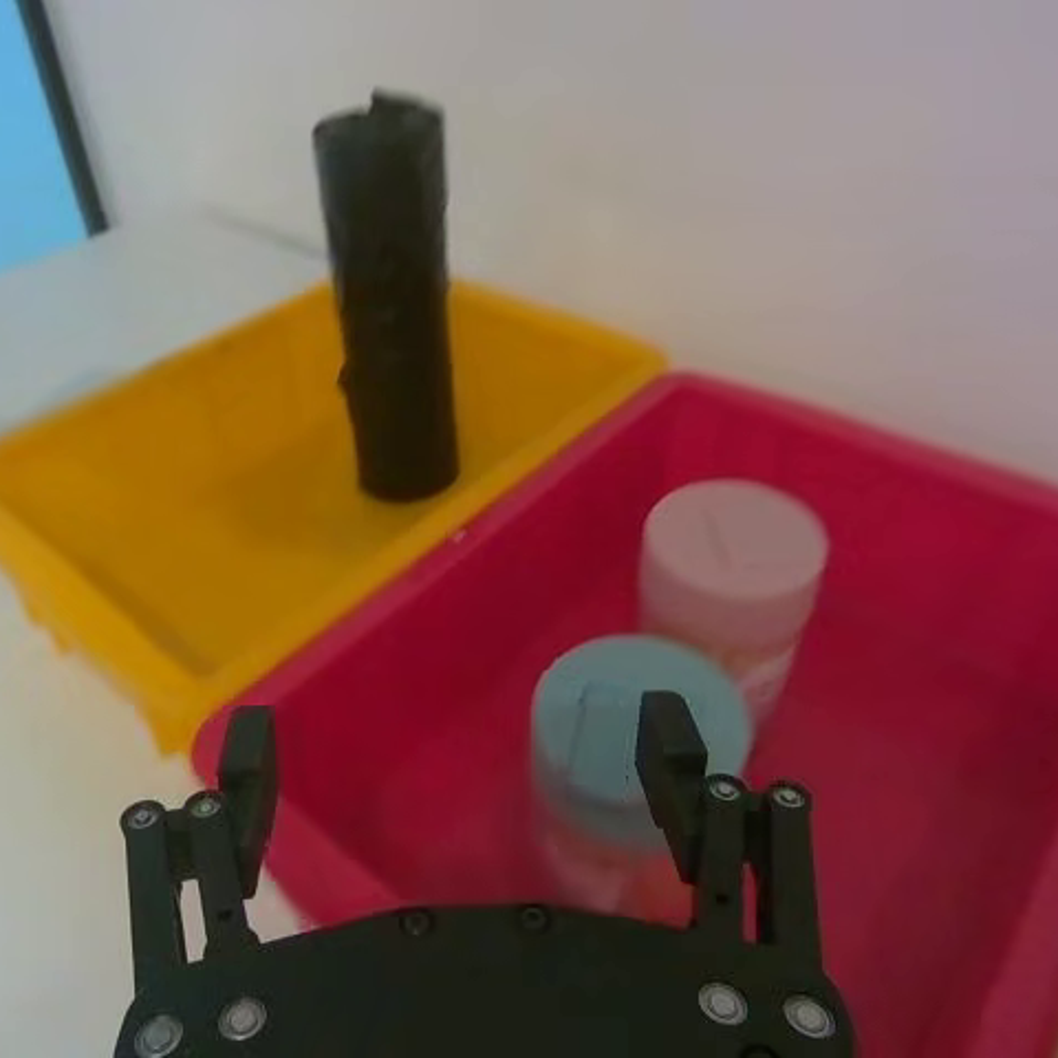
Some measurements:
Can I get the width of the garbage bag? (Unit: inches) About 1.8 inches
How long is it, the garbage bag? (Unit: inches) About 6.7 inches
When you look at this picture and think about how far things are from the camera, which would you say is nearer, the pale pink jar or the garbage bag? The pale pink jar
